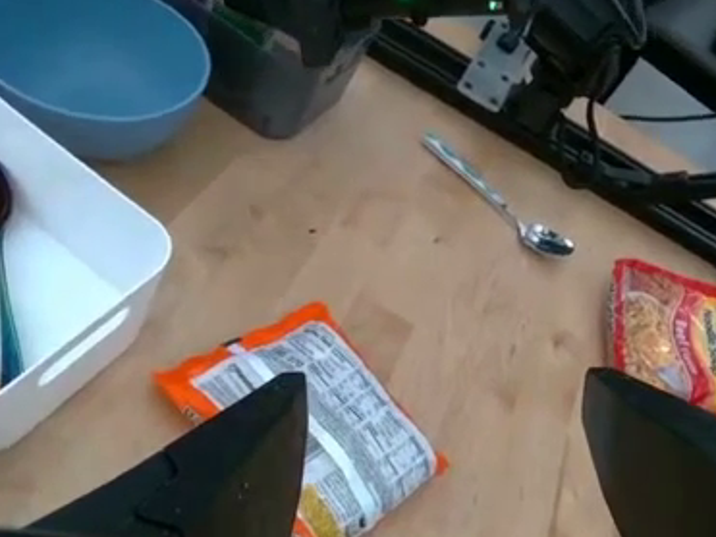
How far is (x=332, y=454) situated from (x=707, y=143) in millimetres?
717

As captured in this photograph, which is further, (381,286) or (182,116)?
(381,286)

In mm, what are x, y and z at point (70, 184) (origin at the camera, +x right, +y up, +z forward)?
(-163, 48, 363)

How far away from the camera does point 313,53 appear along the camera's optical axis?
40.5cm

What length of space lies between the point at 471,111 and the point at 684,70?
1.251 ft

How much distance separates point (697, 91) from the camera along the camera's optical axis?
82.8cm

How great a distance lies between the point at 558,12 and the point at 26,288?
0.487 m

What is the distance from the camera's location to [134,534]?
57 millimetres

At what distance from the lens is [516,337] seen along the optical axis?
0.493 m

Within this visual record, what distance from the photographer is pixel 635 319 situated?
511 millimetres

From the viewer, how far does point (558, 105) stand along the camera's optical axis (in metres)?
0.630

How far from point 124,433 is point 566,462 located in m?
0.296

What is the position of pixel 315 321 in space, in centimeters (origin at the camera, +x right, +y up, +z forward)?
(-2.7, -3.5, 41.2)

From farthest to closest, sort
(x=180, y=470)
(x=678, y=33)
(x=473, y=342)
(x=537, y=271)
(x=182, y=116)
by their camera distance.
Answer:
(x=678, y=33) > (x=537, y=271) > (x=473, y=342) > (x=182, y=116) > (x=180, y=470)

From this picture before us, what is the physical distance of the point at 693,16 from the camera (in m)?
0.865

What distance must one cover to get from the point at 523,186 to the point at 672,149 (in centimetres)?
27.2

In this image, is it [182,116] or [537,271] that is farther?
[537,271]

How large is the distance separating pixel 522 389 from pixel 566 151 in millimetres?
294

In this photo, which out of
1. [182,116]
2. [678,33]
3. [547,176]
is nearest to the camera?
[182,116]

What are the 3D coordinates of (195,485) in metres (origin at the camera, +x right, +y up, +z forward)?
(-0.017, -0.023, 0.067)

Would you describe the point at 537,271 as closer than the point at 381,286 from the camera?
No

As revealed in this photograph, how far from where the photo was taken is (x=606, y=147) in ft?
2.226

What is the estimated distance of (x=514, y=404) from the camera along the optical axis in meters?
0.453
